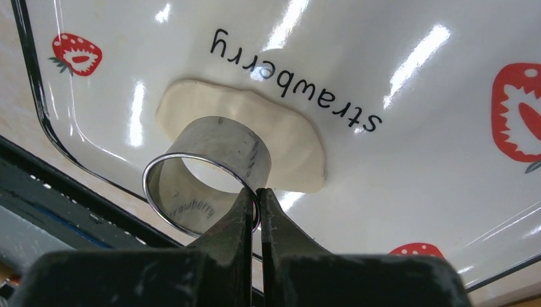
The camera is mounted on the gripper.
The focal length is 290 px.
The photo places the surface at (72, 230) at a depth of 36.9 cm.
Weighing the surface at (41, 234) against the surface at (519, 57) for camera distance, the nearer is the surface at (519, 57).
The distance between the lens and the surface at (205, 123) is 14.6 cm.
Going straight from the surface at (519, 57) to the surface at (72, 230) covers 46.4 cm.
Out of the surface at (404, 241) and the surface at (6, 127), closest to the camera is the surface at (404, 241).
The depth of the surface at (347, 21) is 14.1 cm.
